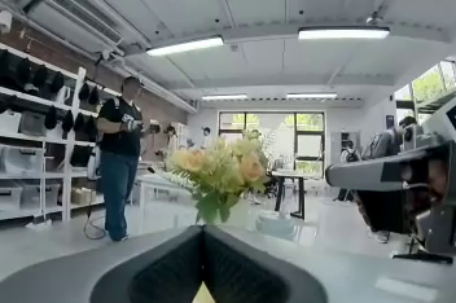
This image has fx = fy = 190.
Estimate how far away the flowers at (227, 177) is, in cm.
29.7
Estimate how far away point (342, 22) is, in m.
2.23
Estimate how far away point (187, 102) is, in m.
5.65
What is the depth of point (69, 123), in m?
2.18
